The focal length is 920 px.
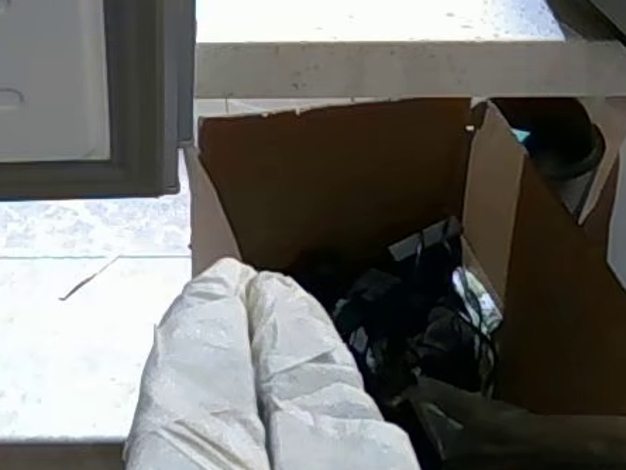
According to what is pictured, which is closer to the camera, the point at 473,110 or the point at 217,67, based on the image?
the point at 217,67

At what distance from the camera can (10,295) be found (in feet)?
4.780

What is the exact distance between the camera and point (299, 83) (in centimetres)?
58.0

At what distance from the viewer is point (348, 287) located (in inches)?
53.50

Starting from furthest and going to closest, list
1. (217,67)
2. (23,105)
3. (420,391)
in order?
(420,391) → (217,67) → (23,105)

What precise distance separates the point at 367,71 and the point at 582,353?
0.667 metres

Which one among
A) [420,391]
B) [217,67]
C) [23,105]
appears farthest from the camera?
[420,391]

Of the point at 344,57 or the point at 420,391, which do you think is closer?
the point at 344,57

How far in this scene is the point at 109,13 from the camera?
17.29 inches

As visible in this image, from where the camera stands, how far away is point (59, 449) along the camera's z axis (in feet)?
4.108

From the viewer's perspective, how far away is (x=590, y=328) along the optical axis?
1119 mm

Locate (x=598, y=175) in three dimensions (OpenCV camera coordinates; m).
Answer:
(0.340, -0.069, 1.225)

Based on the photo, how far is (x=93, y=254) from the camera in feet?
5.093

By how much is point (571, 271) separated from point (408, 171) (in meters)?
0.303

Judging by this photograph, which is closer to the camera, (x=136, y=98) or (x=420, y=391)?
(x=136, y=98)

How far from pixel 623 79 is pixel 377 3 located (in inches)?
6.00

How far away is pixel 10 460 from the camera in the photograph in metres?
1.227

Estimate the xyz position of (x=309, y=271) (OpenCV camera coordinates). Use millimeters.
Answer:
(-12, 53, 1368)

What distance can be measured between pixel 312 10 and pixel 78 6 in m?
0.197

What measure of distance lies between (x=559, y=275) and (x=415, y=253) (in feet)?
0.782

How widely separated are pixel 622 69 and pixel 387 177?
2.498 feet

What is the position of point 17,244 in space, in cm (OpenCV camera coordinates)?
(-51.1, 1.3, 154.7)

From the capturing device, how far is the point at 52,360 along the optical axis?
1372mm
